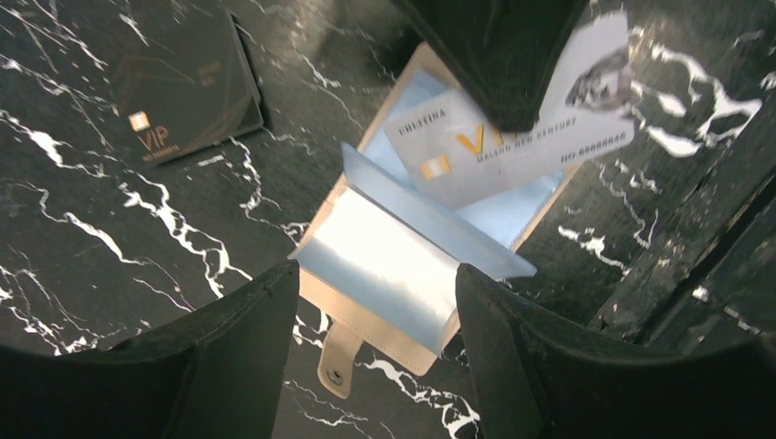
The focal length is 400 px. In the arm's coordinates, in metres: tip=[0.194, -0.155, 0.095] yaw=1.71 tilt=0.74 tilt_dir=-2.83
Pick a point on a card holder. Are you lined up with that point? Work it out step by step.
Card holder: pixel (386, 242)
Spot straight below the gripper: (396, 234)
Offset right in the image ≈ -0.006 m
Offset up in the image ≈ -0.004 m
Image right, in the arm's axes = (cos(yaw), sin(yaw)) = (cos(1.71), sin(1.71)) = (-0.139, 0.990)
Image up, in the arm's axes = (-sin(yaw), cos(yaw)) = (-0.990, -0.139)
Move = offset right × image right + offset up × image up = -0.006 × (-0.139, 0.990) + (-0.004) × (-0.990, -0.139) = (0.005, -0.005) m
Goal = tip + move = (0.194, -0.155) + (0.005, -0.005) = (0.199, -0.160) m
Length of the move = √(0.005² + (-0.005)²) = 0.007 m
Lined up (within 0.02 m)? 0.007 < 0.02, so yes
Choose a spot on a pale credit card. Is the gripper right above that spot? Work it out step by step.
Pale credit card: pixel (467, 162)
Spot straight below the gripper: (396, 234)
Offset right in the image ≈ 0.034 m
Offset up in the image ≈ 0.041 m
Image right, in the arm's axes = (cos(yaw), sin(yaw)) = (cos(1.71), sin(1.71)) = (-0.139, 0.990)
Image up, in the arm's axes = (-sin(yaw), cos(yaw)) = (-0.990, -0.139)
Move = offset right × image right + offset up × image up = 0.034 × (-0.139, 0.990) + 0.041 × (-0.990, -0.139) = (-0.045, 0.028) m
Goal = tip + move = (0.194, -0.155) + (-0.045, 0.028) = (0.149, -0.127) m
Length of the move = √((-0.045)² + 0.028²) = 0.053 m
Lined up (within 0.02 m)? 0.053 ≥ 0.02, so no
